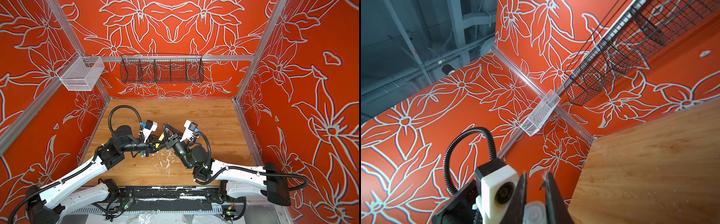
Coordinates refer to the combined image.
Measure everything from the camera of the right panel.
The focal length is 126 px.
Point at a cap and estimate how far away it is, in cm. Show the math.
Position in the image: (534, 212)
Edges: (523, 212), (546, 212)
Size in pixels = 546 - 523 = 23 px
True size ≈ 1.1 cm
Depth = focal length × true size / size in pixels = 126 × 1.1 / 23 = 6.0 cm
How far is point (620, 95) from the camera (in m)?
0.611
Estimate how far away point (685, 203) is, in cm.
30.7
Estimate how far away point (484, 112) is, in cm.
71.7
